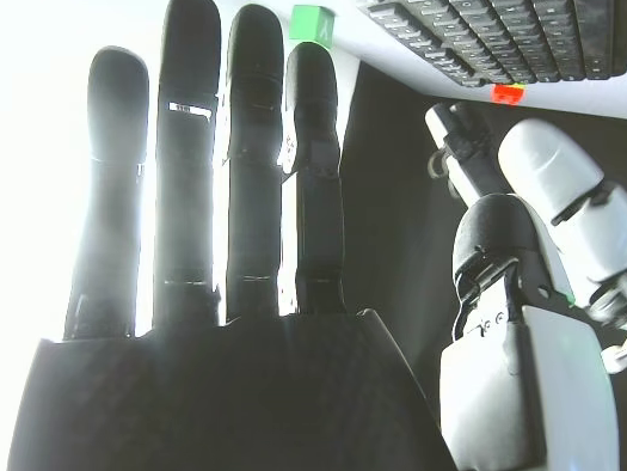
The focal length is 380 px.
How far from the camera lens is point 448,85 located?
1.889 feet

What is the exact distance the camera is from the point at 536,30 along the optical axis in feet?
0.756

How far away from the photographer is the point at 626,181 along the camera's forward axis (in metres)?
0.539

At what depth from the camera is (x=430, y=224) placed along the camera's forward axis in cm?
72.1

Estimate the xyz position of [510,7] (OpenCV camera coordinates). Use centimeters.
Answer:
(10.8, -12.5, 20.9)

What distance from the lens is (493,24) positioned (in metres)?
0.230

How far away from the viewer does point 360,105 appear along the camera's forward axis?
585 millimetres

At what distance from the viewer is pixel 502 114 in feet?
1.997

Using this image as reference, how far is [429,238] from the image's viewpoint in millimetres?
724

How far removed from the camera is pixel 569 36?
0.232 metres

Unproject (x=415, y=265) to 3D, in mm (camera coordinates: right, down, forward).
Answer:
(193, 58, 721)

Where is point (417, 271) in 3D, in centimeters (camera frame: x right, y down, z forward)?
(19.8, 7.0, 72.1)
